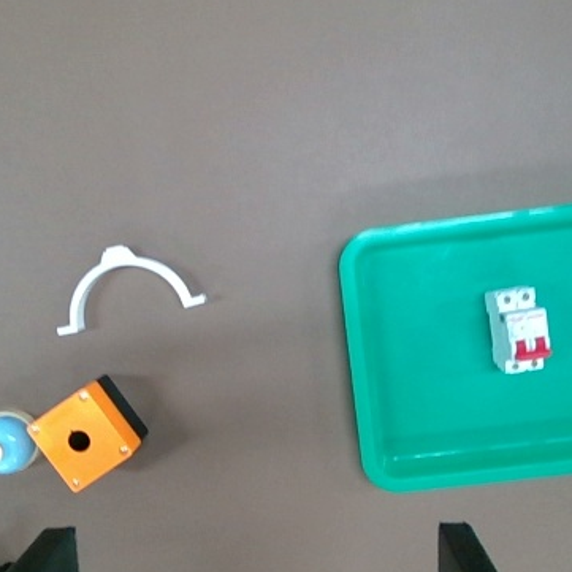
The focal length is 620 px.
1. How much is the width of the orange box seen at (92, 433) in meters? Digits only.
0.088
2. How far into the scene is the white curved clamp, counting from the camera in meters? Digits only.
0.601
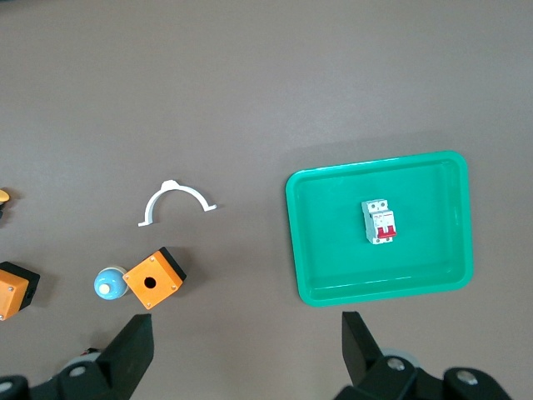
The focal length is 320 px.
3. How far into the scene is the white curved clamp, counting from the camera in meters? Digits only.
0.604
